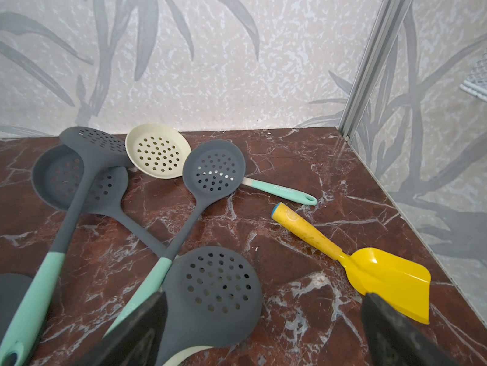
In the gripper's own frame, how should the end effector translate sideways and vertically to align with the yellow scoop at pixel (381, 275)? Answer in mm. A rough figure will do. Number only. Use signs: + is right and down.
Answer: (143, 116)
